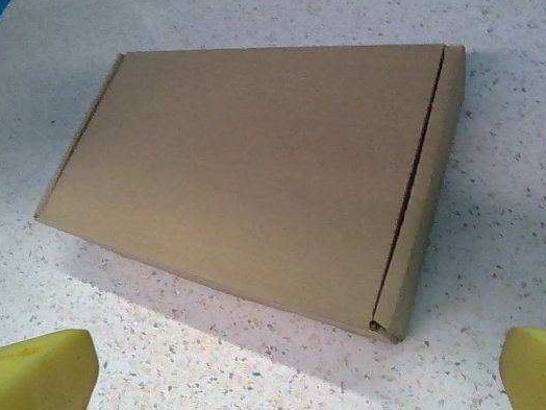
Prompt: i need the depth for point (544,324)
[cm] Leave out the unit.
Response: 20

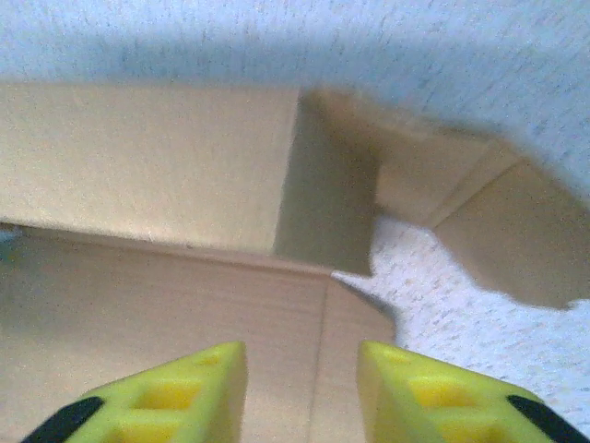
Prompt: i need the depth for point (478,383)
[cm] Leave out the unit.
Response: 7

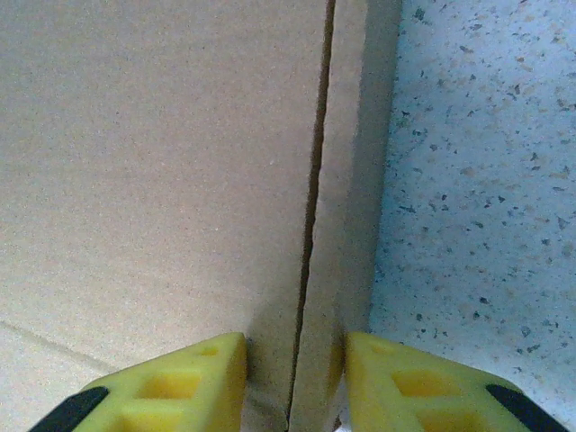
Prompt: i need the depth for point (256,243)
[cm] Leave out the unit.
Response: 10

